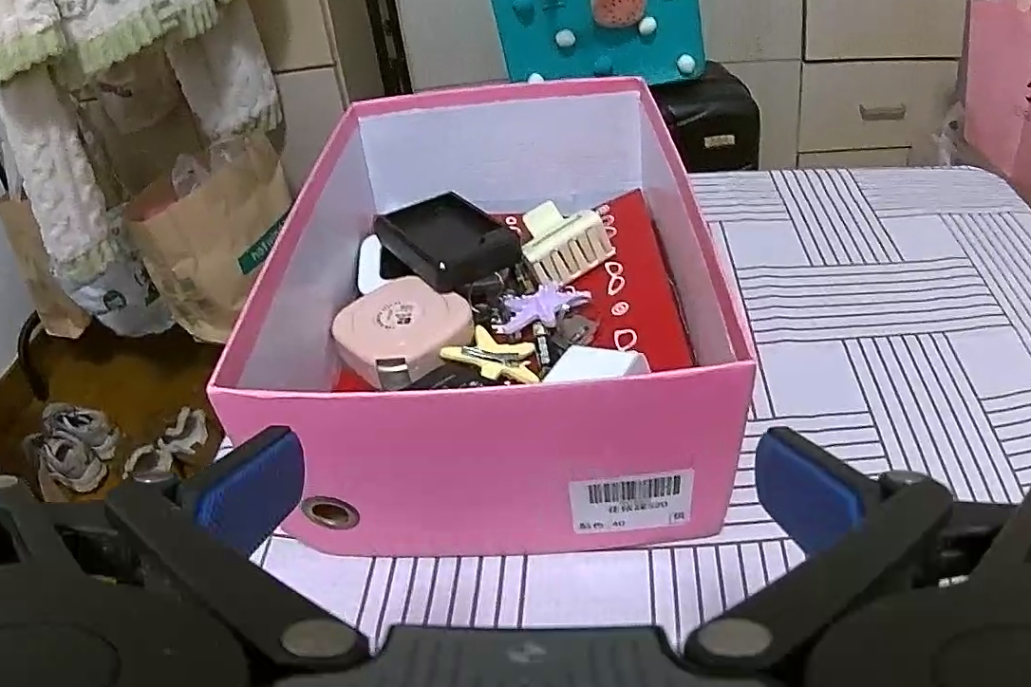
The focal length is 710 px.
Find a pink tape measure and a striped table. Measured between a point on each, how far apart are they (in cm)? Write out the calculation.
Pink tape measure: at (400, 328), depth: about 39.3 cm
Striped table: at (941, 328), depth: about 39.3 cm
Gap across the image: about 33.5 cm
Depth gap = 39.3 - 39.3 = 0.0 cm
Straight-line distance = sqrt(gap across the image^2 + depth gap^2) = sqrt(33.5^2 + 0.0^2) = 33.5 cm
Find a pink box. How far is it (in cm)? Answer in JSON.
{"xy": [514, 452], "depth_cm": 25.9}
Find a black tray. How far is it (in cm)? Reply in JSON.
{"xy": [447, 243], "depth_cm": 44.6}
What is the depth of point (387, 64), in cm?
122.6
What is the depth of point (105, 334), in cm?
163.4
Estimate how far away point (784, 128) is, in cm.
127.0
